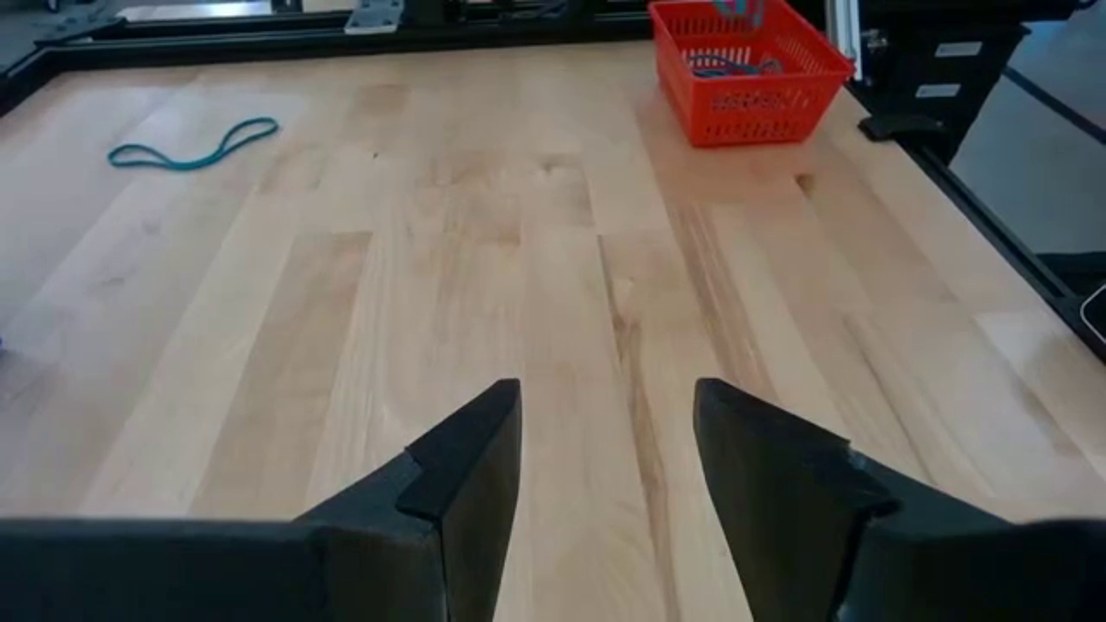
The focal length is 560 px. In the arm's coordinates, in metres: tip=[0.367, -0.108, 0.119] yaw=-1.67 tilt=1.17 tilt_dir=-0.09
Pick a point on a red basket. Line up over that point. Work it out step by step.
Red basket: pixel (735, 109)
Going straight down, the gripper lands: below the picture
Error right in the picture ≈ 0.108 m
Error up in the picture ≈ 0.305 m
Picture right, in the arm's axes = (cos(yaw), sin(yaw)) = (cos(-1.67), sin(-1.67)) = (-0.099, -0.995)
Picture up, in the arm's axes = (-sin(yaw), cos(yaw)) = (0.995, -0.099)
Move = error right * picture right + error up * picture up = 0.108 * (-0.099, -0.995) + 0.305 * (0.995, -0.099) = (0.293, -0.138) m
New position = tip + move = (0.367, -0.108) + (0.293, -0.138) = (0.660, -0.246) m
Distance to move = sqrt(0.293^2 + (-0.138)^2) = 0.324 m
Already lined up (within 0.02 m)? 0.324 >= 0.02, so no
